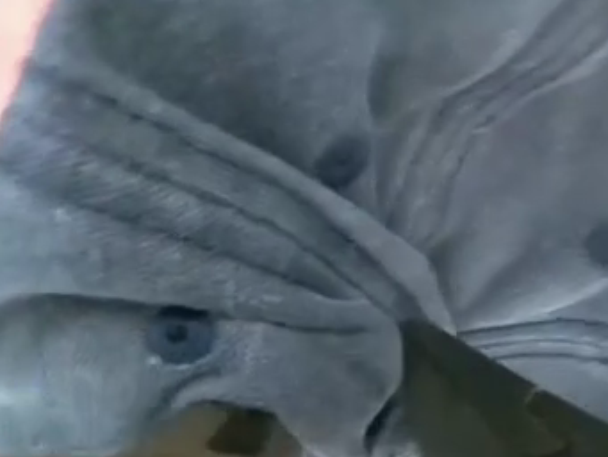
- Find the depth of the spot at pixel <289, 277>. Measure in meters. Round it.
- That's 0.10 metres.
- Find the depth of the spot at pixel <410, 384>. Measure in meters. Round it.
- That's 0.10 metres.
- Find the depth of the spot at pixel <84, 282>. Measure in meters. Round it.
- That's 0.09 metres.
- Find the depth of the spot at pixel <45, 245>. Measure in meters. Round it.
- That's 0.09 metres.
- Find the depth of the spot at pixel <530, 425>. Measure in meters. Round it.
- That's 0.07 metres.
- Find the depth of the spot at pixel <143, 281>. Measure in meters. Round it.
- That's 0.10 metres.
